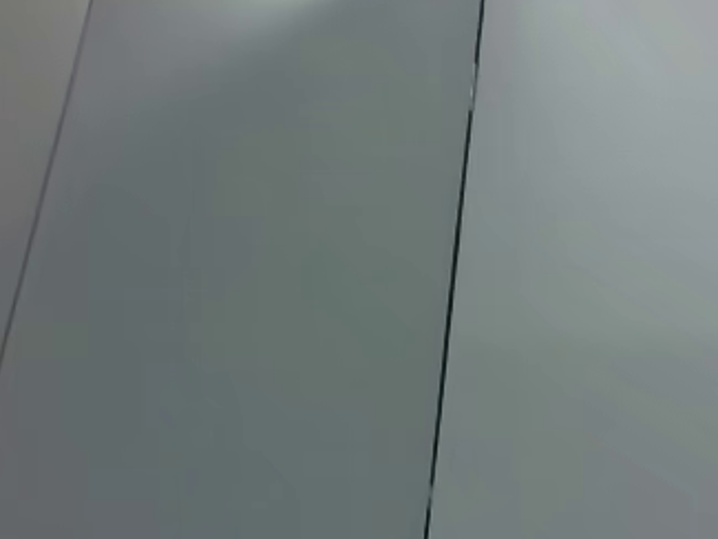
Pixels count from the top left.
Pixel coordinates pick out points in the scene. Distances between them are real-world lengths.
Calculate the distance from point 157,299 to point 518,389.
33.7 centimeters
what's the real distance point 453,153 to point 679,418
28.6 centimeters
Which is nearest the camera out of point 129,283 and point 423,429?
Point 129,283
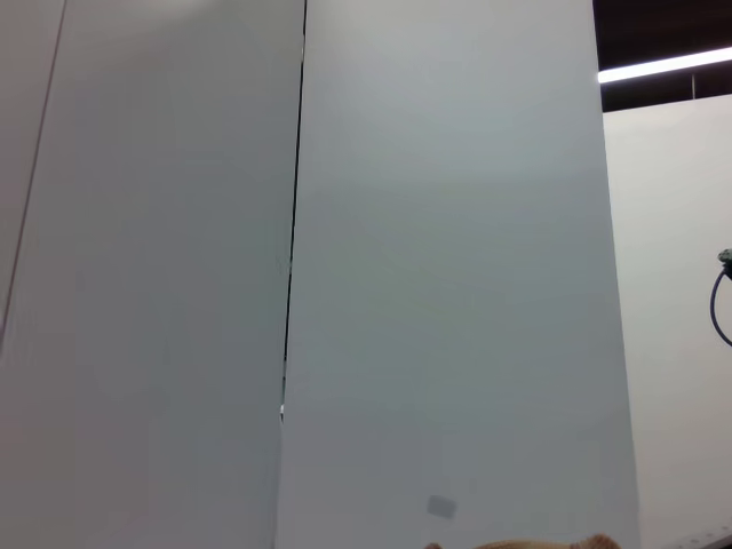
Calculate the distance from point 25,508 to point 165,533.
16.8 centimeters
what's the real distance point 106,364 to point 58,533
14.1 centimeters
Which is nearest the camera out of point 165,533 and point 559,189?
Point 165,533
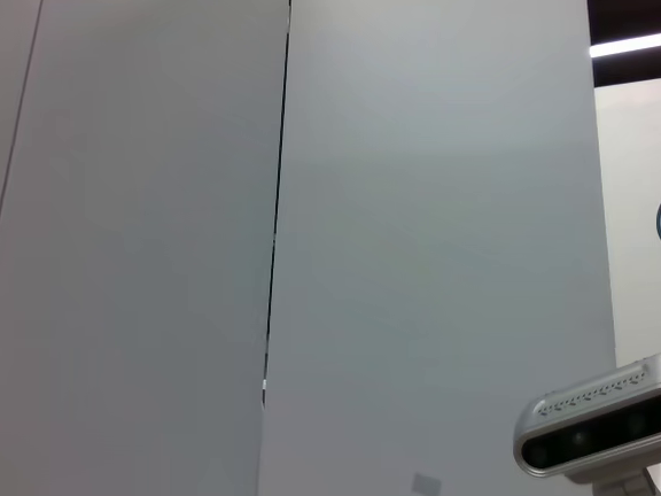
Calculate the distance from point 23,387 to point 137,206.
20.9 centimeters
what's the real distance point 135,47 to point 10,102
17.9 centimeters
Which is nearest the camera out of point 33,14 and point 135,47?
Point 33,14
